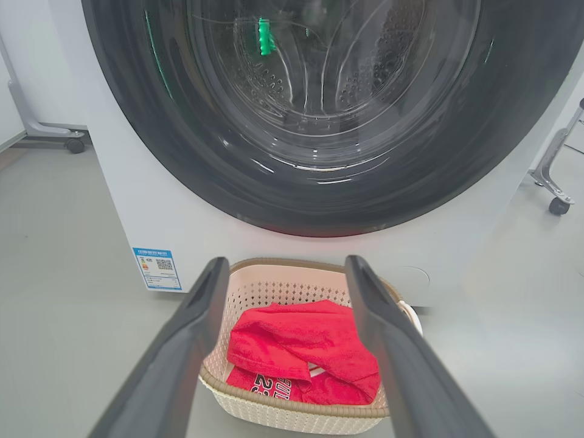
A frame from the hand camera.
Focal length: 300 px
pixel (326,128) vs the basket at (282,288) nearer = pixel (326,128)
viewer distance to pixel (280,369) = 39.9 centimetres
camera range gap pixel (14,60) over pixel (367,393) = 39.5 centimetres
Euclidean distance pixel (33,17) to pixel (56,118) = 29.2 centimetres
depth at pixel (181,219) = 41.1 centimetres
viewer distance to pixel (56,118) = 90.6 centimetres
pixel (33,17) z-depth = 71.6 centimetres
